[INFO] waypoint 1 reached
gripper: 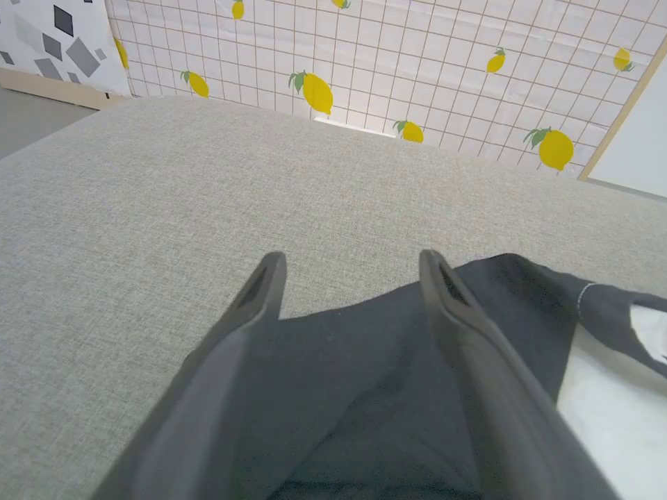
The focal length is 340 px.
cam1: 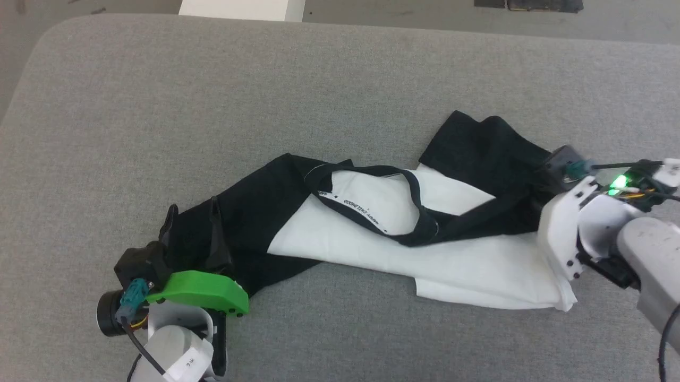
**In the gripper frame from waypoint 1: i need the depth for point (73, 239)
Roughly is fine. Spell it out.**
Twenty-one centimetres.

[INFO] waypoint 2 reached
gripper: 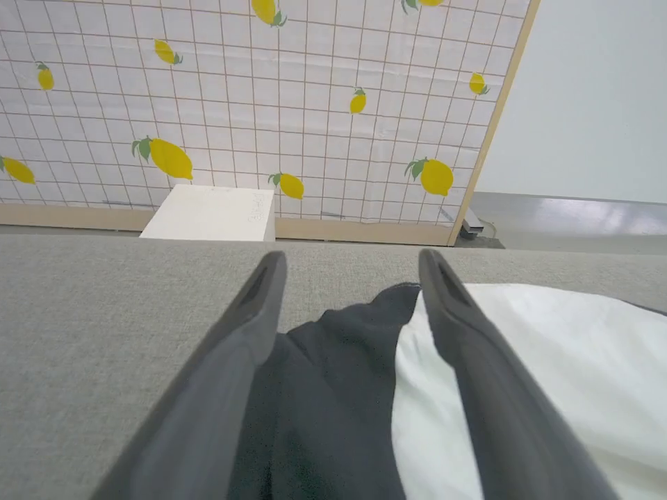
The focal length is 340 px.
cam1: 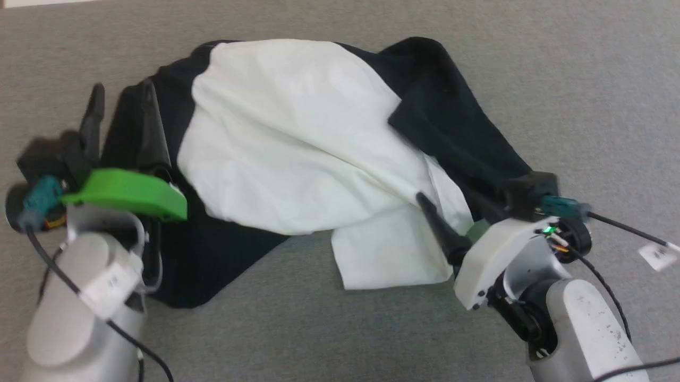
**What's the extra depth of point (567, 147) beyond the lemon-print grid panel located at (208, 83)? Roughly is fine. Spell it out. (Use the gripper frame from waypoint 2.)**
Thirty-one centimetres.

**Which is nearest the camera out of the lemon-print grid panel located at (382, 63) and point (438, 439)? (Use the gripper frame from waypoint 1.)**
Point (438, 439).

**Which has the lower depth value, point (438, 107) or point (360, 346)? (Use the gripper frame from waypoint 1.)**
Point (360, 346).

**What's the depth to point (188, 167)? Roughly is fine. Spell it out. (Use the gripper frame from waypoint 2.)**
Seventy-five centimetres.

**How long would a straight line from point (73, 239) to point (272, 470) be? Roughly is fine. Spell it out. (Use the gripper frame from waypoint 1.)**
Eighteen centimetres.

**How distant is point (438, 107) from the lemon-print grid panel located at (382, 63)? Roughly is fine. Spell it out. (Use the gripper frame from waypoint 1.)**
Seventeen centimetres.

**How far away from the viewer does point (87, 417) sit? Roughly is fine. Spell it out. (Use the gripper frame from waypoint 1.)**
Fourteen centimetres.

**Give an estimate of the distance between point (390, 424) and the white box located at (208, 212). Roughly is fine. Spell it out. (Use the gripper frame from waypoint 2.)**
Sixty-four centimetres.

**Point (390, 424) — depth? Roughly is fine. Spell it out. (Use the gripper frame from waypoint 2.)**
Seventeen centimetres.

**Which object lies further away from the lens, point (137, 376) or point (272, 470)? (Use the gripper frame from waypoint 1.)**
Point (137, 376).

